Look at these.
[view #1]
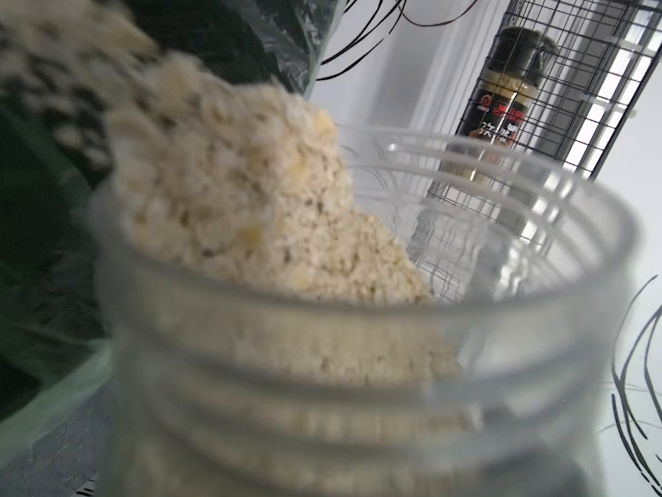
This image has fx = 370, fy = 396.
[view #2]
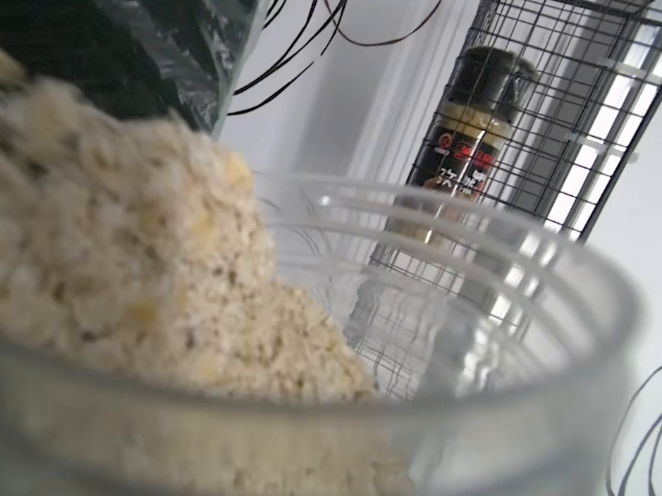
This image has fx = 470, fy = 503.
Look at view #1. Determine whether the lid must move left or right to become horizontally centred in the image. left
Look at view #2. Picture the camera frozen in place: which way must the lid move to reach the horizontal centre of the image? left
